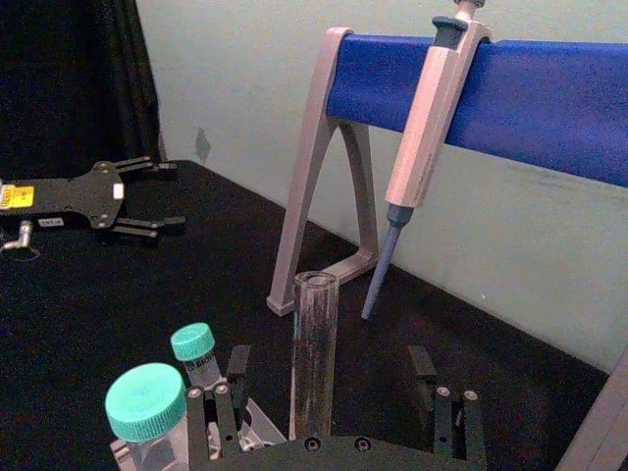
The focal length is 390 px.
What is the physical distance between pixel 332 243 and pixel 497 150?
1.062 ft

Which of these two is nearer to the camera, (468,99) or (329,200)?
(468,99)

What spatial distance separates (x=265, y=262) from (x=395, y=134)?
226 millimetres

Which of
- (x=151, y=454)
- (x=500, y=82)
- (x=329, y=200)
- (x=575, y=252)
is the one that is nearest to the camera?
(x=151, y=454)

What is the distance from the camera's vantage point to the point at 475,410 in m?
0.128

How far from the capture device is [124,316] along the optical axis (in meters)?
0.407

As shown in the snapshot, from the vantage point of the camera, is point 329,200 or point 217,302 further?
point 329,200

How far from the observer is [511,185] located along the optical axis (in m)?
0.364

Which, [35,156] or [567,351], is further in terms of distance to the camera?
[35,156]

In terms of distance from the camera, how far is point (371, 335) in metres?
0.387

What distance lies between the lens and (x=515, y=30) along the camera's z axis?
321 mm

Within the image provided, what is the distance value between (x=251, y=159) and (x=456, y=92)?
1.626 feet

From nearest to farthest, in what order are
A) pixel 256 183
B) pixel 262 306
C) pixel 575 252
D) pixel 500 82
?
pixel 500 82
pixel 575 252
pixel 262 306
pixel 256 183

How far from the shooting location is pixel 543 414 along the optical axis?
0.308 meters

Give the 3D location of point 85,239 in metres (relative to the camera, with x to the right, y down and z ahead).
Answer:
(-0.325, 0.006, 0.553)

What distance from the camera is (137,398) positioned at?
0.565 ft

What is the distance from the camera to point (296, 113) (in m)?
0.565

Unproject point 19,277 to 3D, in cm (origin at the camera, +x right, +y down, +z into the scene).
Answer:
(-36.0, 5.1, 47.0)

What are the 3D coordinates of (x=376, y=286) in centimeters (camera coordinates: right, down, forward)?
(4.9, 3.8, 29.5)

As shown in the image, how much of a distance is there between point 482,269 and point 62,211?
41.0 cm

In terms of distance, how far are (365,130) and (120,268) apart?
1.139 ft

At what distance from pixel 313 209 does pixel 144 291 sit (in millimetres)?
273

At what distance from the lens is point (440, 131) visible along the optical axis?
0.815 ft
